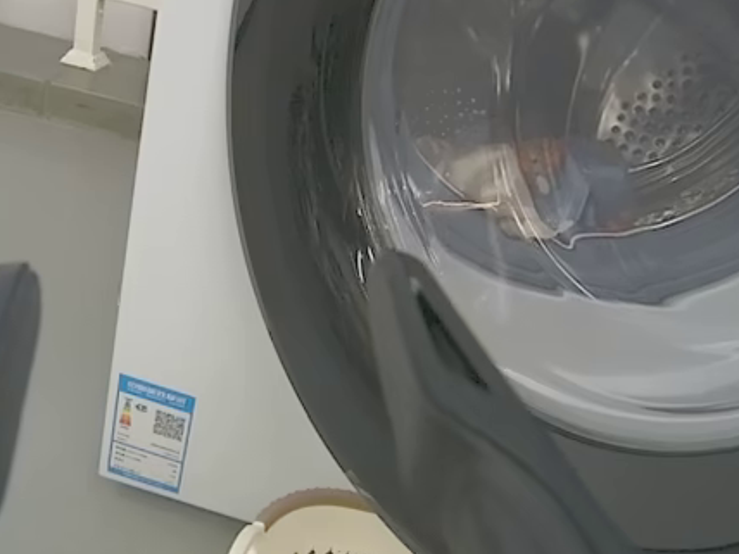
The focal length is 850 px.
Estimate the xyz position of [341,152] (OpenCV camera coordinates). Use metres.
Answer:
(-0.017, -0.077, 0.530)

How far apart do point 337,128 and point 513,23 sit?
12.7 centimetres

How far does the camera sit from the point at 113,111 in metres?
1.22

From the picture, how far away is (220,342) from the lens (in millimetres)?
613

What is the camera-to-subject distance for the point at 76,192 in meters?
1.10

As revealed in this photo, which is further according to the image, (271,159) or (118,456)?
(118,456)

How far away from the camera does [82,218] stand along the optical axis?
3.449 feet

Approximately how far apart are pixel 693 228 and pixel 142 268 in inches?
14.41

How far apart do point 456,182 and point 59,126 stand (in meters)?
0.89

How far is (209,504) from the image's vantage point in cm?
69.1

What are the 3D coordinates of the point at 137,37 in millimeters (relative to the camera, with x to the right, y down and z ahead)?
(-362, -374, 1259)

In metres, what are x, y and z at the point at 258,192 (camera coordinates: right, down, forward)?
(-0.068, -0.051, 0.520)

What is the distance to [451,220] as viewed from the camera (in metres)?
0.58

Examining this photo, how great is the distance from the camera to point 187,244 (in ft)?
1.89

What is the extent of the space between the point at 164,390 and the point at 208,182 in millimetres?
177

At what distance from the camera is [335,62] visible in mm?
501

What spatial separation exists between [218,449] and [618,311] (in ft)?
1.00

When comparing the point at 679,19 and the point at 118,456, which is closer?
the point at 679,19

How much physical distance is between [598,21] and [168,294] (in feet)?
1.11

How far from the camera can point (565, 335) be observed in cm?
59.2
